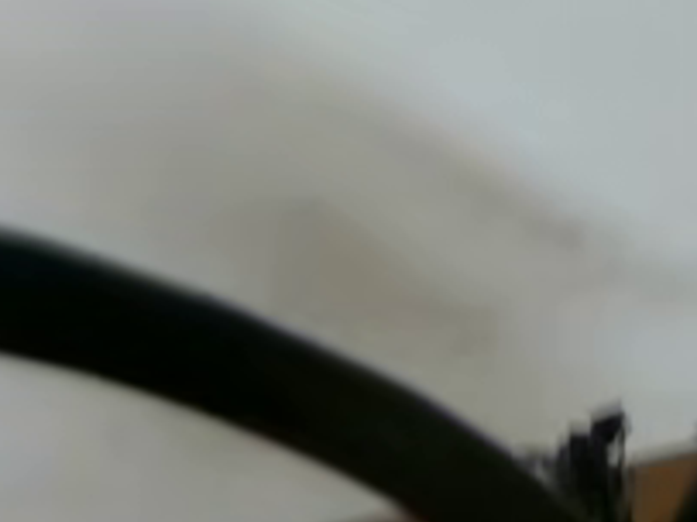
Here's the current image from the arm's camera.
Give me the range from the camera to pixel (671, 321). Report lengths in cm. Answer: Estimated at 42cm.
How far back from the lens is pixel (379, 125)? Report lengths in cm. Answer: I'd say 31cm.
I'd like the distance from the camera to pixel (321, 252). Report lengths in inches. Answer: Depth: 13in.
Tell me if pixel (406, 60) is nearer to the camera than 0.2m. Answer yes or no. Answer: No
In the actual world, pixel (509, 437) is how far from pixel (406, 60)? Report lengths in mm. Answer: ~197mm
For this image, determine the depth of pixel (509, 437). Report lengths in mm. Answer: I'd say 440mm.
